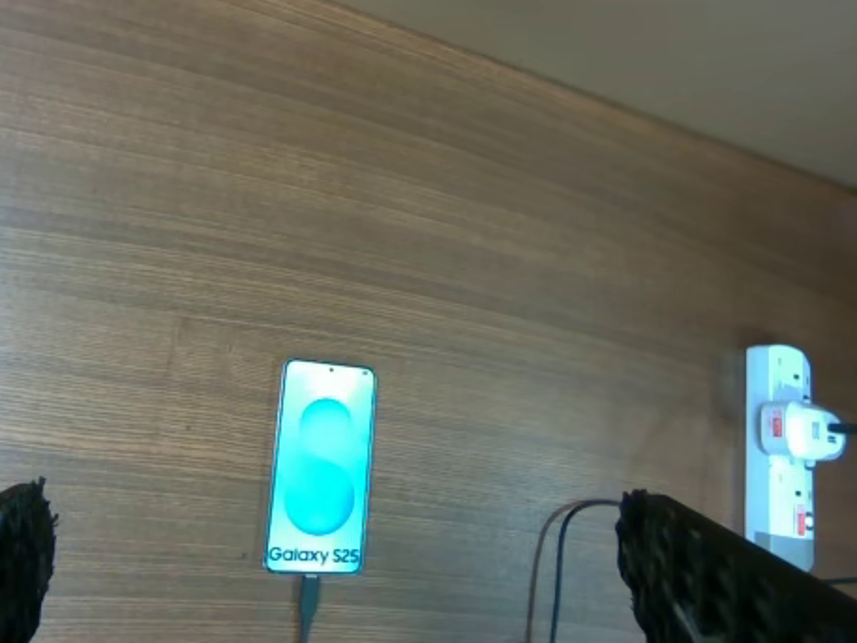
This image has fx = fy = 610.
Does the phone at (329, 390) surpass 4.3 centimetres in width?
yes
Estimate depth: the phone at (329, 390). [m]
I'd estimate 0.442 metres.
